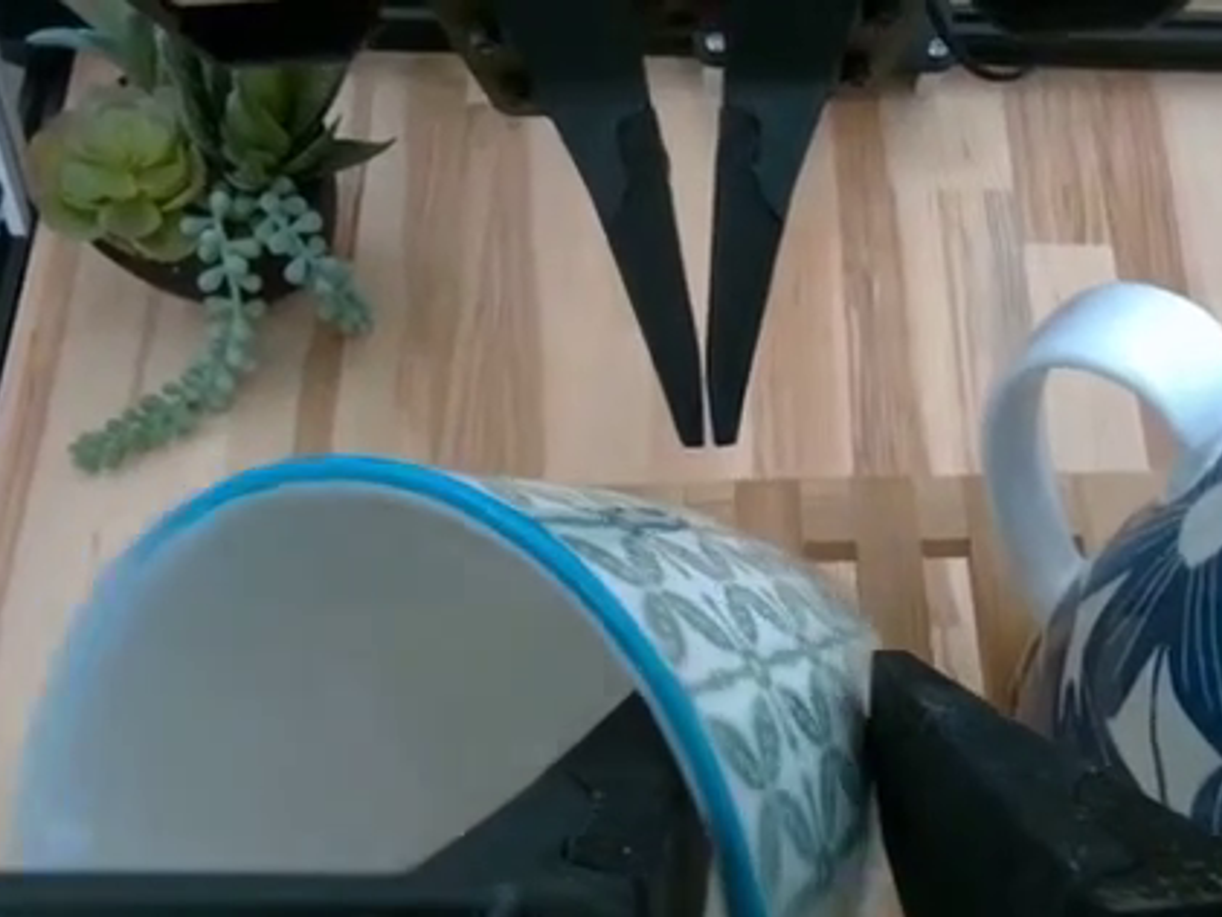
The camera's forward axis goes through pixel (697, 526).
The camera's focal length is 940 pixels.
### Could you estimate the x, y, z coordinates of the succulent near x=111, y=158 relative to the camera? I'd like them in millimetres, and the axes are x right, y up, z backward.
(-217, 136, -339)

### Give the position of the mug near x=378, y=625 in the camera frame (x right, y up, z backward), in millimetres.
(-42, -12, -120)

